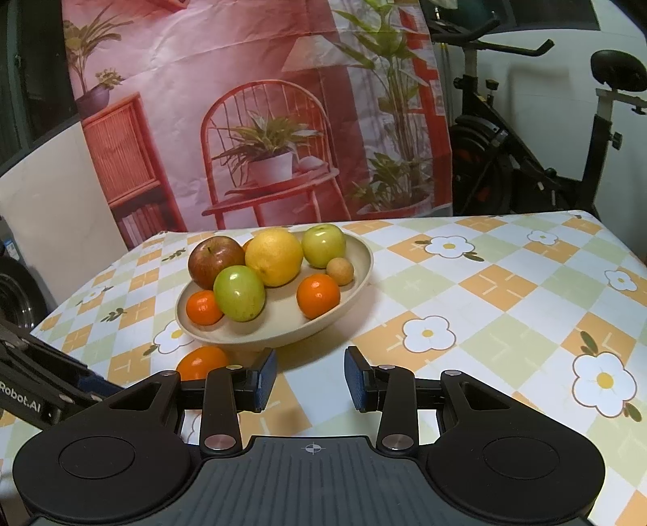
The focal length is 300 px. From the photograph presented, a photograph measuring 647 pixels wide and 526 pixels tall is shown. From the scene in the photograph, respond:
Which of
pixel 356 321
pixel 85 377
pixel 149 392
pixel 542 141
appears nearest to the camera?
pixel 149 392

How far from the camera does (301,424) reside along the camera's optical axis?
17.0cm

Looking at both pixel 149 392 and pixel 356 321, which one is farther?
pixel 356 321

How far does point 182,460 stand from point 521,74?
4.969 ft

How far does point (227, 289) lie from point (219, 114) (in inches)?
29.40

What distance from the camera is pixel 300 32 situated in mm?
708

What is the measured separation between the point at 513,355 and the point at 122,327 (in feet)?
1.320

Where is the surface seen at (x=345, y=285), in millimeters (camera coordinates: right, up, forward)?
(33, -2, 280)

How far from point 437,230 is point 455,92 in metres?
1.072

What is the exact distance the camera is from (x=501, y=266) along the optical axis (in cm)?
25.2

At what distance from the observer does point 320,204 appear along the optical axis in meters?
0.999

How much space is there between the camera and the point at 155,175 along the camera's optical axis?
30.62 inches

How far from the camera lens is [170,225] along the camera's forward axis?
85.9 centimetres

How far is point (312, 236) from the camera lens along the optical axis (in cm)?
30.5

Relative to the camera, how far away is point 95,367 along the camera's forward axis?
262 mm

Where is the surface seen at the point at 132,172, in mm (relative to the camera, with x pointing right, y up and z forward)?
(-528, 330, 748)

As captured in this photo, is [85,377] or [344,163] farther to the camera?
[344,163]

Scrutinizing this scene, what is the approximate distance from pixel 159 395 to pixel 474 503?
8.2 centimetres

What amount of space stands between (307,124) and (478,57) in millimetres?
995

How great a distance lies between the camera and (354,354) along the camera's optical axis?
0.129 m

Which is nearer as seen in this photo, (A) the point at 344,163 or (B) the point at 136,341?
(B) the point at 136,341

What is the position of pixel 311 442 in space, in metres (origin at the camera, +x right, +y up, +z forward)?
(0.000, -0.033, 0.057)

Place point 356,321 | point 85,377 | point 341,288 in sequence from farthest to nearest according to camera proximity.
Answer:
point 341,288 → point 356,321 → point 85,377
